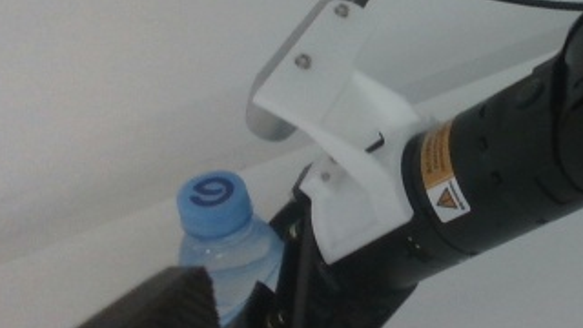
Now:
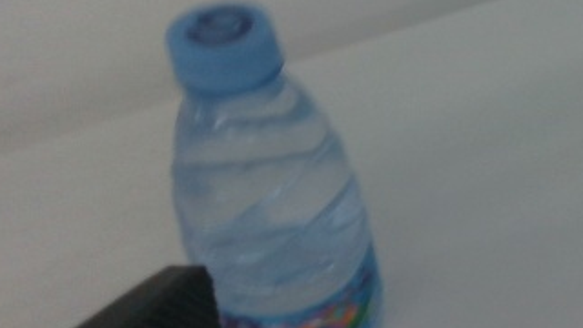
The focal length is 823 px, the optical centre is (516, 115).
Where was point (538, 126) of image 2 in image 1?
hidden
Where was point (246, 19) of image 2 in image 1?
[228, 187]
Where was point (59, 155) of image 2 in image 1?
[48, 250]
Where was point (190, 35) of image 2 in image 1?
[190, 198]
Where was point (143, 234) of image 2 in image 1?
hidden
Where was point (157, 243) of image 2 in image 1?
hidden
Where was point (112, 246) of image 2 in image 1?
hidden
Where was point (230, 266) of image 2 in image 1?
out of view
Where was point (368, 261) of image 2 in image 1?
out of view
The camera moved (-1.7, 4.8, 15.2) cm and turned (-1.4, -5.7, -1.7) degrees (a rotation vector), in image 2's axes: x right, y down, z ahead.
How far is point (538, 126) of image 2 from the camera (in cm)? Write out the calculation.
Same point in image 1: hidden, so can't triangulate
Estimated depth ≈ 46.4 cm
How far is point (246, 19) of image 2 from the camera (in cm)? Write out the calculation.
Same point in image 1: (228, 187)
Lens distortion: small
Without the rotation = (228, 187) rotated by (1.4, 5.7, 1.7) degrees = (316, 158)
Parallax in y = 158 - 19 = 139 px
Pixels from centre = 158 - 115 = 43 px
Depth = (focal length · move down - pixels from centre · move ahead) / parallax = (823 · 4.8 - 43 · 15.2) / 139 = (3950.4 - 653.6) / 139 = 3296.8 / 139 = 23.7 cm
